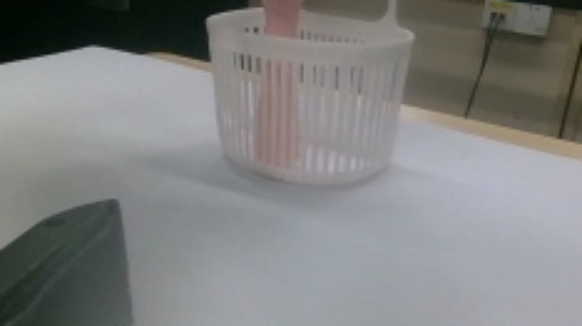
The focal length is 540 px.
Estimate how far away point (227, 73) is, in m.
0.345
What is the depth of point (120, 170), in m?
0.364
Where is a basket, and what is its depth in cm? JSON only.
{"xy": [309, 88], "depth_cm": 31.8}
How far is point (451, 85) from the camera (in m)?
1.577
